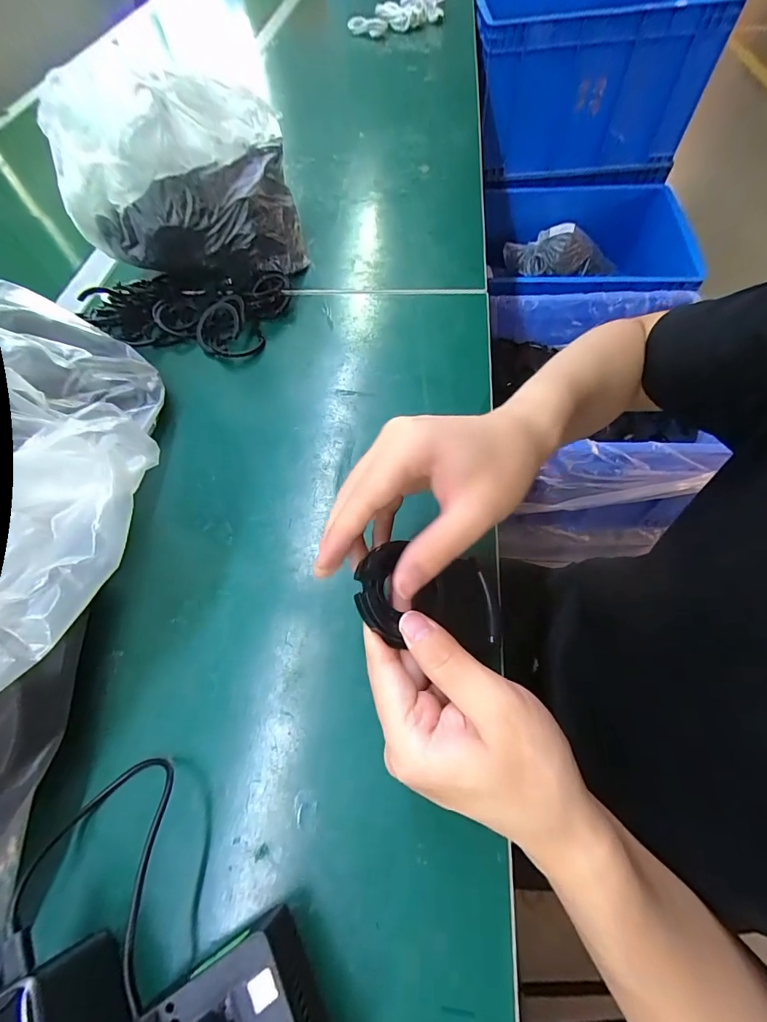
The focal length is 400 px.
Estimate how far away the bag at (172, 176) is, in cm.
37.0
